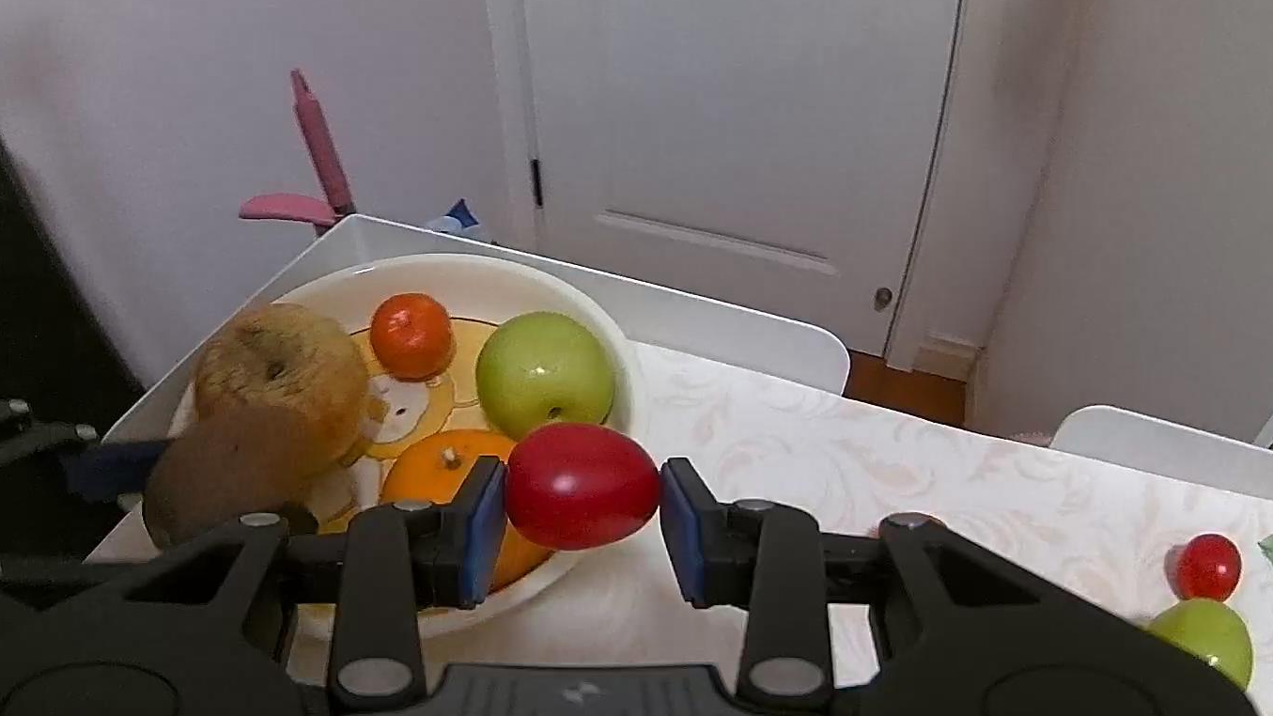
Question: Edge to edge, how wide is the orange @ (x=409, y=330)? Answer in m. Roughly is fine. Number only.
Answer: 0.04

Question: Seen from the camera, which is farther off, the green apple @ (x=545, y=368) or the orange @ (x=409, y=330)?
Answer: orange

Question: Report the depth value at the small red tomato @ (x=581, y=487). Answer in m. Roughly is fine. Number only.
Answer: 0.13

